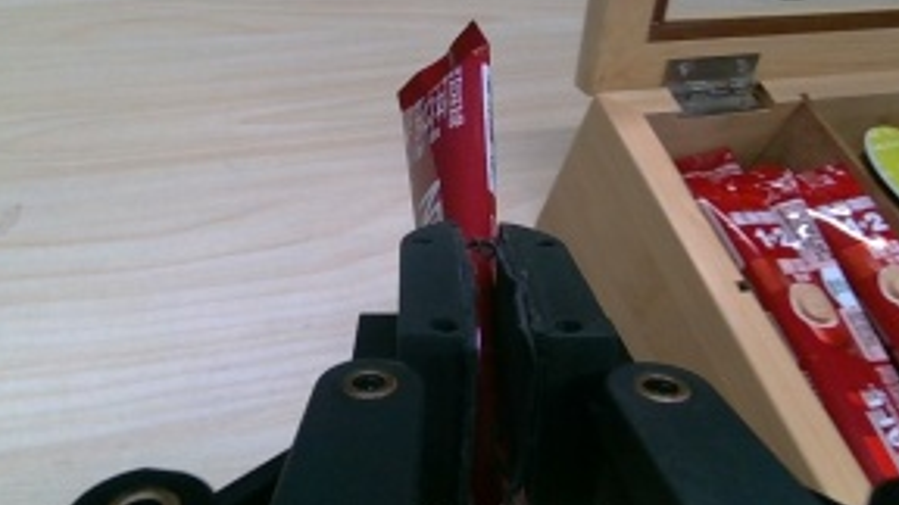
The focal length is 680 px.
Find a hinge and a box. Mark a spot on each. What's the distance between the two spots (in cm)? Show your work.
Hinge: at (713, 85), depth ≈ 23.9 cm
Box: at (794, 23), depth ≈ 24.0 cm
Gap across the image ≈ 3.8 cm
Depth gap = 24.0 − 23.9 = 0.1 cm
Total distance = √(gap across the image² + depth gap²) = √(3.8² + 0.1²) = 3.8 cm
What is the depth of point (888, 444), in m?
0.165
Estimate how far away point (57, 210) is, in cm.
25.8
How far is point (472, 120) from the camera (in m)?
0.118
